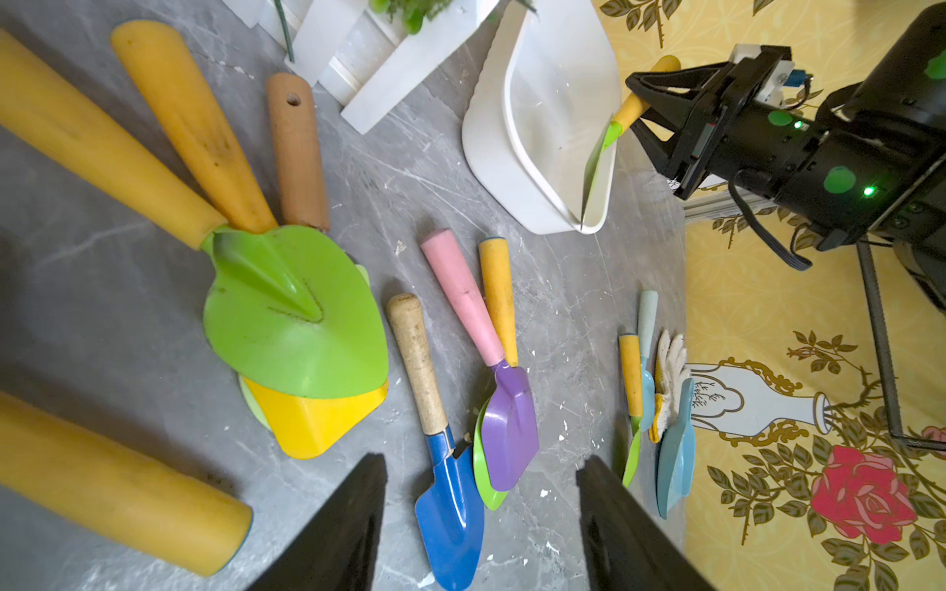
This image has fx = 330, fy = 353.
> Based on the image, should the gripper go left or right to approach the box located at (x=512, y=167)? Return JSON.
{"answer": "right"}
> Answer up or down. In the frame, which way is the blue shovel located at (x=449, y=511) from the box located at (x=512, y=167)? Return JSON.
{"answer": "down"}
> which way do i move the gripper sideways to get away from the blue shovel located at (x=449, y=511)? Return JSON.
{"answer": "right"}
